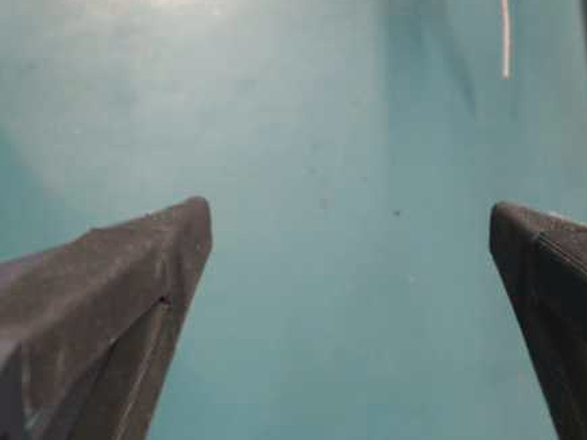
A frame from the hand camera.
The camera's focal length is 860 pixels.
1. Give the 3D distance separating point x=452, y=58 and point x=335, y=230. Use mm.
94 mm
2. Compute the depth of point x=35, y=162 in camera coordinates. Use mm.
317 mm
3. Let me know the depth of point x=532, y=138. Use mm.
317 mm
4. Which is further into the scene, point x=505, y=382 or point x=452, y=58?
point x=452, y=58
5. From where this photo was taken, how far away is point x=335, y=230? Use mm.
298 mm
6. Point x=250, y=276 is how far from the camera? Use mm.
290 mm
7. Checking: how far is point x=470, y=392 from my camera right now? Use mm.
266 mm
